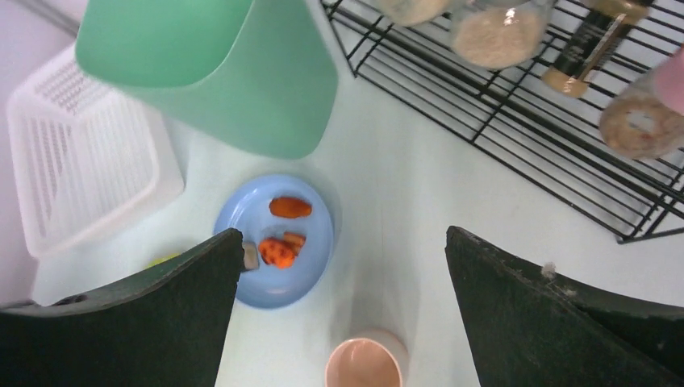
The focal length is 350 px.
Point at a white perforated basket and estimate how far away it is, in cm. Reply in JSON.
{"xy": [98, 176], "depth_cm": 66.2}
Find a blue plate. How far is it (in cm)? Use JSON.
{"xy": [272, 286], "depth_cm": 51.9}
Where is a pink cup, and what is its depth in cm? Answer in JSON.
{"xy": [369, 359], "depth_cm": 45.5}
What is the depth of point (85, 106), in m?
0.698
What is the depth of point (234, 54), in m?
0.303
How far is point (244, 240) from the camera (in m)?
0.547
